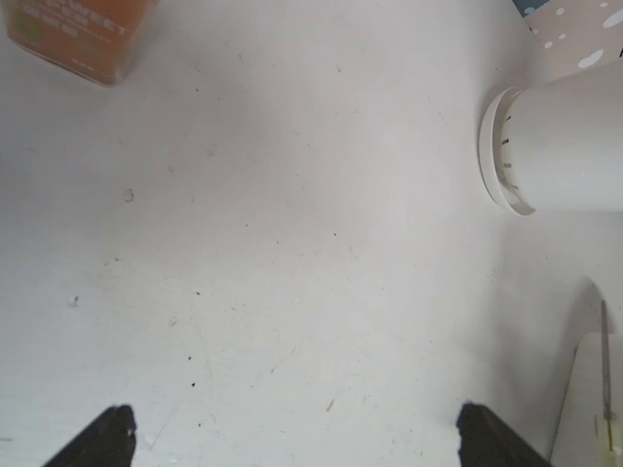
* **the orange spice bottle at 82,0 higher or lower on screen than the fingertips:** higher
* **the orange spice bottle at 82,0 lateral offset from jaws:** 0.064 m left
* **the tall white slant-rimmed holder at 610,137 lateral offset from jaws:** 0.229 m right
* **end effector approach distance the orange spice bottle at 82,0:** 0.058 m
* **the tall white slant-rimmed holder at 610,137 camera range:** 0.262 m
